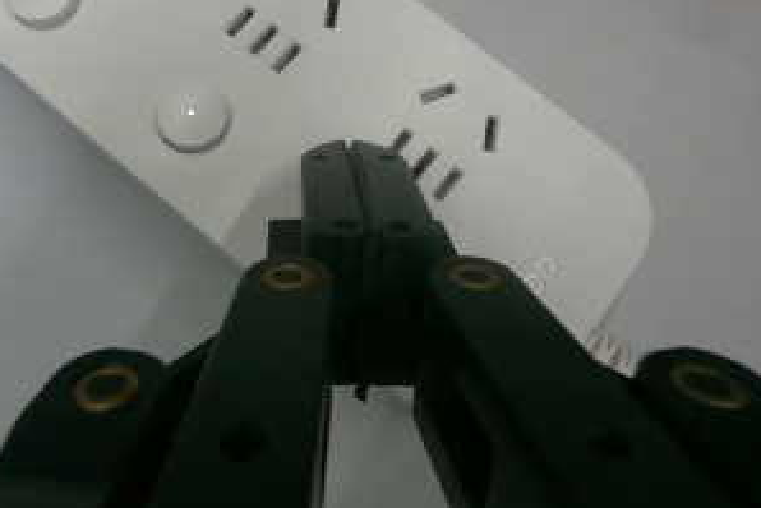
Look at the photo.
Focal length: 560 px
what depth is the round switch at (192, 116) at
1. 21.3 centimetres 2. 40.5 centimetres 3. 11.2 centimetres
3
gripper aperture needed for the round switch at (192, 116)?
1.4 centimetres
